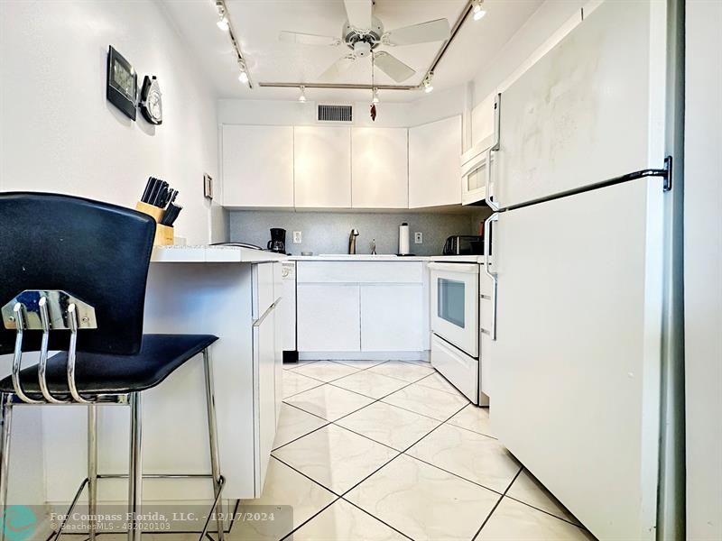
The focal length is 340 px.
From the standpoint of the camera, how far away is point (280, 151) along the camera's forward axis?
3.06 meters

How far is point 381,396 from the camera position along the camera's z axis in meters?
2.14

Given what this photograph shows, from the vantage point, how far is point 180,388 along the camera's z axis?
103 cm

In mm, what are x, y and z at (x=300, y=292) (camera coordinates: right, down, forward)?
(-515, 187, 2844)

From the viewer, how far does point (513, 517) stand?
3.73 ft

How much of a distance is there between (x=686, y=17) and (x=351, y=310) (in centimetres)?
243

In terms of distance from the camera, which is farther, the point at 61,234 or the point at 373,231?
the point at 373,231

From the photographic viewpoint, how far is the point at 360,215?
3439mm

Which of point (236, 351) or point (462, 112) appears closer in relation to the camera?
point (236, 351)

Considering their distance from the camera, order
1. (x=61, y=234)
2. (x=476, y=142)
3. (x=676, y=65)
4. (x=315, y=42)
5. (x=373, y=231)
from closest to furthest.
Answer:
(x=61, y=234)
(x=676, y=65)
(x=315, y=42)
(x=476, y=142)
(x=373, y=231)

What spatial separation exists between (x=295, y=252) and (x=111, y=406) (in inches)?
96.5

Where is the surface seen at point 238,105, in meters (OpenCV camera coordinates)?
(-1.10, -1.48, 3.03)

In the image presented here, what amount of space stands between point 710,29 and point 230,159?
9.95 ft

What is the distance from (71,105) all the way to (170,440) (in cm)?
121

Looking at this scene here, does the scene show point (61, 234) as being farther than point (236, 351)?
No

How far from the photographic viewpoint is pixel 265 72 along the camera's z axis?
102 inches

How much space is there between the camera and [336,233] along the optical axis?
3.42 m

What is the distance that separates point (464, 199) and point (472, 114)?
0.72 meters

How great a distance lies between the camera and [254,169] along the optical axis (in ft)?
10.0

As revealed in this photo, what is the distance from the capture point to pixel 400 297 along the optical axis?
2877 mm

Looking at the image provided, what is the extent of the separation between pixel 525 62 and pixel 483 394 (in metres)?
2.04

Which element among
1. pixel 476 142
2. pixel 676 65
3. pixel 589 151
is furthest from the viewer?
pixel 476 142

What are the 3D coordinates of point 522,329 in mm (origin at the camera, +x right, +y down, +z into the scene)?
(638, 234, 1332)
